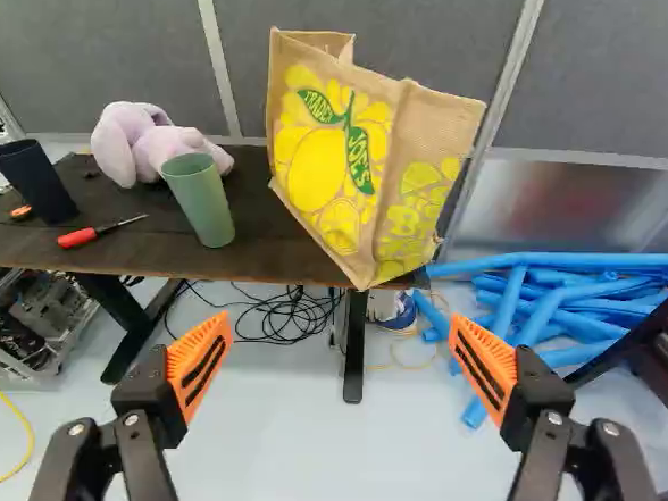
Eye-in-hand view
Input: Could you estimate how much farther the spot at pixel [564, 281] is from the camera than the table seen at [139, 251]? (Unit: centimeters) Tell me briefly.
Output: 57.2cm behind.
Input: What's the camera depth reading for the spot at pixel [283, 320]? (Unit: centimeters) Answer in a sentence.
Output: That's 113.5cm.
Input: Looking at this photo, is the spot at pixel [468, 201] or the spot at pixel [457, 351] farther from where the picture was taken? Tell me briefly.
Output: the spot at pixel [468, 201]
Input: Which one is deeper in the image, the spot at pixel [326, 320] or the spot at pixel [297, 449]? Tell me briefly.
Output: The spot at pixel [326, 320], I'd say.
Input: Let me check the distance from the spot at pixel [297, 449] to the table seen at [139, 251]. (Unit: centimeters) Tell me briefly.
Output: 71.5cm
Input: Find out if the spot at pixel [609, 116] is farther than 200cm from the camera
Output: nope
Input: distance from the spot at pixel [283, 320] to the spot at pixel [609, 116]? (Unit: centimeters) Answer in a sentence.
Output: They're about 131.8cm apart.
